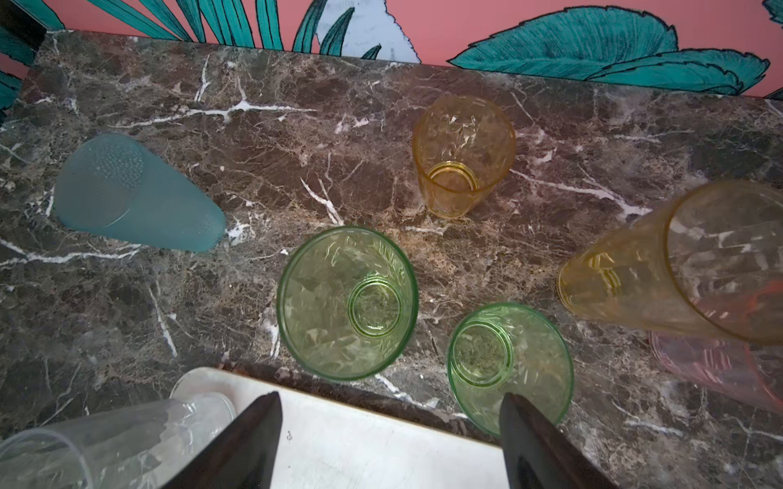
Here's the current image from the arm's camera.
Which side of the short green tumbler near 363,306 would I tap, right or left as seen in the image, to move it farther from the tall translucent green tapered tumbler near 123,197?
left
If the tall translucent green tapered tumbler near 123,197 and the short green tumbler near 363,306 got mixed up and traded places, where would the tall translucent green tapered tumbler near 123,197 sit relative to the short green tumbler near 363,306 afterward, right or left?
right
